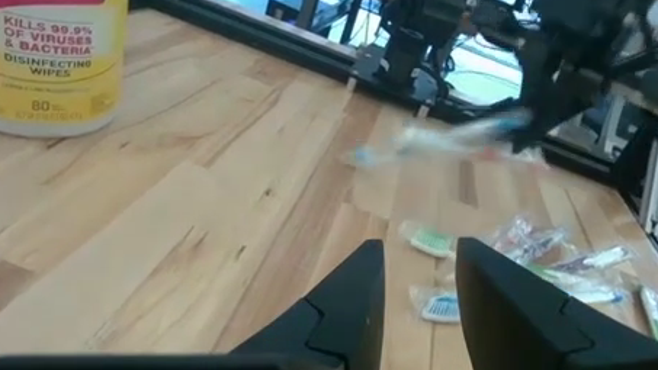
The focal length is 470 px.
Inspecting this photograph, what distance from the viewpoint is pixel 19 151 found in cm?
34.7

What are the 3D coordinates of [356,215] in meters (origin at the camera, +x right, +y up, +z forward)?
(0.024, -0.026, 0.397)

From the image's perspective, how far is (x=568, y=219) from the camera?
50.7cm

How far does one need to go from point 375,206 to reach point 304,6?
64.42 inches

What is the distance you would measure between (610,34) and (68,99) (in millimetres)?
387

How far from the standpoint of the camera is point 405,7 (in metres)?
0.600

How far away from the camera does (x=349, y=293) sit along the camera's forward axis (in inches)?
2.98

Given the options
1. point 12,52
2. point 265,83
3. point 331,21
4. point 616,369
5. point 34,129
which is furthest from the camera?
point 331,21

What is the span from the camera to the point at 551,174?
61.1 cm

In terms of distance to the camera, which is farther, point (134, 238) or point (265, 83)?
point (265, 83)

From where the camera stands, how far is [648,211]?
560 mm

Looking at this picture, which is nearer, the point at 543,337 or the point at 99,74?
the point at 543,337

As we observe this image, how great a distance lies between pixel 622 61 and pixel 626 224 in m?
0.317

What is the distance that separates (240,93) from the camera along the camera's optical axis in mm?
531

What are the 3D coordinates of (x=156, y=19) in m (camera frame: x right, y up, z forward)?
(-0.230, 0.223, 0.654)

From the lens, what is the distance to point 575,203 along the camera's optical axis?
1.819 ft

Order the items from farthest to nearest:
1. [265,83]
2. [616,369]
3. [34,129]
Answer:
[265,83] > [34,129] > [616,369]

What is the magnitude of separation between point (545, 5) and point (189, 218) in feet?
0.939

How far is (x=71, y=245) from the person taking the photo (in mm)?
290

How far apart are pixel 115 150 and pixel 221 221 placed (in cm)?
10.8

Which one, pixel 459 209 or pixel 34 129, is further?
pixel 459 209

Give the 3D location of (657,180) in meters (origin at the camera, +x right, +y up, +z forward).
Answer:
(0.433, 0.005, 0.573)

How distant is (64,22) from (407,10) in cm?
40.5
